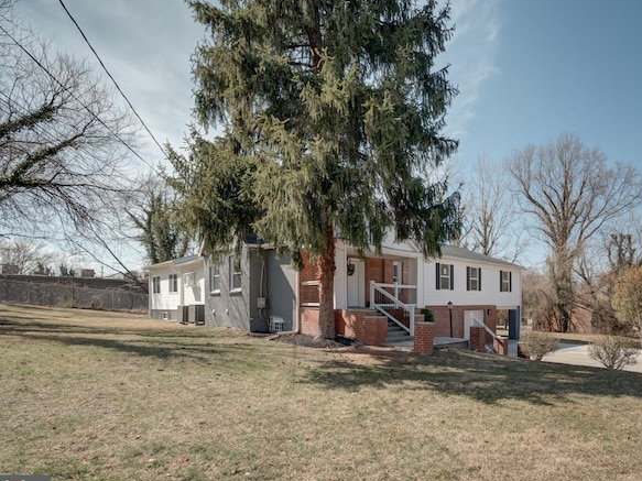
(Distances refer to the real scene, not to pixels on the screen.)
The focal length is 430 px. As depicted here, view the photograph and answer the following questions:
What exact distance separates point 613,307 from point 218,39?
2485 cm

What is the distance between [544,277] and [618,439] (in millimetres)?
28636

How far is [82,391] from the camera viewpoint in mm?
6165

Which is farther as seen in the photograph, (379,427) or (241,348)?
(241,348)

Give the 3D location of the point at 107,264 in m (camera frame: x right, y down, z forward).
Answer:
(-8.32, 0.94, 16.55)

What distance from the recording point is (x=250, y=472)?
384cm

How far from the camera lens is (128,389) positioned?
6421 millimetres

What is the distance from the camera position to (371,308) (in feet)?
46.7

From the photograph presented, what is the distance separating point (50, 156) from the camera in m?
13.0

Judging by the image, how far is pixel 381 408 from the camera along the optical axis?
607cm

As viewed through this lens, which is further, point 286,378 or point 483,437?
point 286,378

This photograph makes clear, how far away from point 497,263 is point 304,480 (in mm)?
21855

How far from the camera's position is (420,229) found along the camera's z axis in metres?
10.1

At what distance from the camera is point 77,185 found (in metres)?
13.4

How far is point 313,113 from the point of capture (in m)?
8.68

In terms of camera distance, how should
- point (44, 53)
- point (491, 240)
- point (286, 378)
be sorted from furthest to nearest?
point (491, 240) → point (44, 53) → point (286, 378)

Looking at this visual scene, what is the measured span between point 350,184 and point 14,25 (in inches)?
397

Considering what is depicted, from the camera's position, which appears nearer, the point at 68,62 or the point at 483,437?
the point at 483,437

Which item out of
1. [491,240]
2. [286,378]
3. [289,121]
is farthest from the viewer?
[491,240]

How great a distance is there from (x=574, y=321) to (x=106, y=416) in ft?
106

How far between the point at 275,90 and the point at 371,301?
7.48m

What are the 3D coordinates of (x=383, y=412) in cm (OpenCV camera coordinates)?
(87, 237, 592)

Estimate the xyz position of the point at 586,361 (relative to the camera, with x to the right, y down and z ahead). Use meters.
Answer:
(9.59, 4.38, 15.54)
